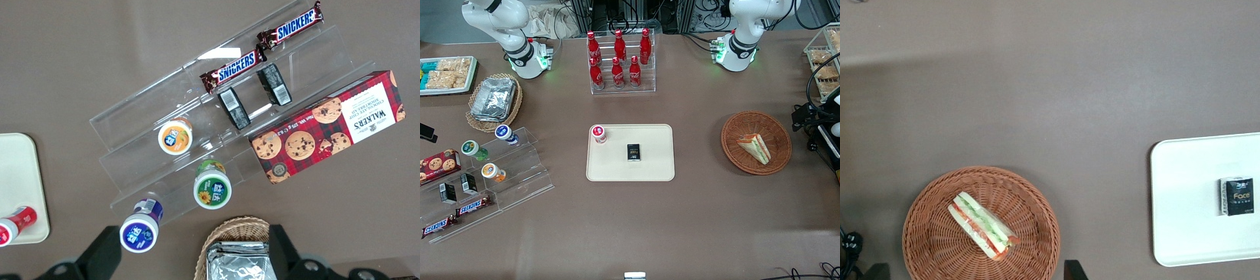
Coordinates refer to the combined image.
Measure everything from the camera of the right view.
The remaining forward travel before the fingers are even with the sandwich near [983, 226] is 13 in.
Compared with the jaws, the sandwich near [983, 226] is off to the left.
